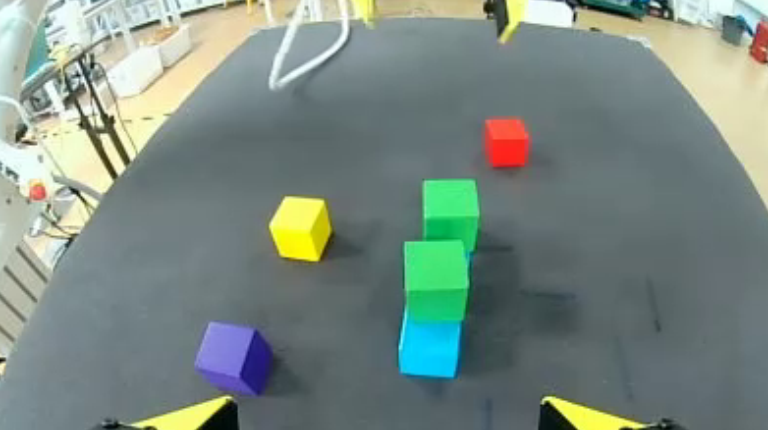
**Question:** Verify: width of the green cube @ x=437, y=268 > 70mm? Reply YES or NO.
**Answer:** NO

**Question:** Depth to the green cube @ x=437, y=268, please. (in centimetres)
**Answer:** 19.6

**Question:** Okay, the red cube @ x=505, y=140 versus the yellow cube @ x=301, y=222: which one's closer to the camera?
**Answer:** yellow cube

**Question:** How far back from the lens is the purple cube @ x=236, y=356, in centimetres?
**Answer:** 20.2

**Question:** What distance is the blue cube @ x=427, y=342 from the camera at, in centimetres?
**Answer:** 20.8

